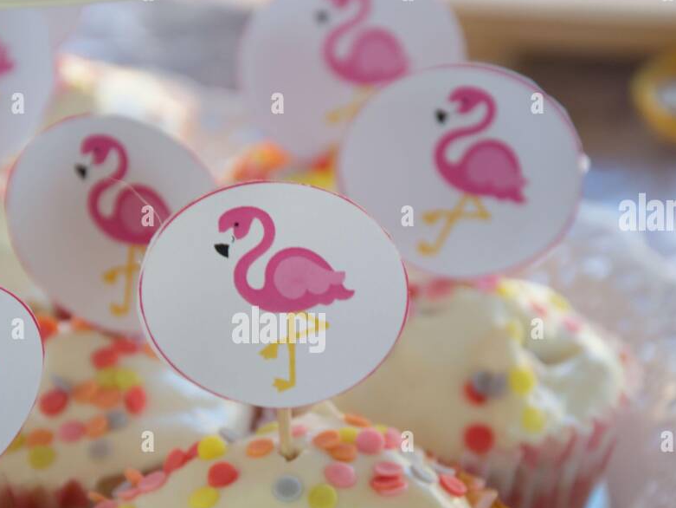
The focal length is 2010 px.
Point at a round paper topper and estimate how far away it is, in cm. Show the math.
Pixel: (273, 294)
Edges: (138, 288), (406, 299)
Apparent span = √((406 − 138)² + (299 − 288)²) = 268 px
Actual span ≈ 4.6 cm
Depth = focal length × actual span / apparent span = 2010 × 4.6 / 268 = 34.5 cm
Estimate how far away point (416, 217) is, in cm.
41.2
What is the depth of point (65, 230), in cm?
40.0
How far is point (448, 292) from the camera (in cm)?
42.6
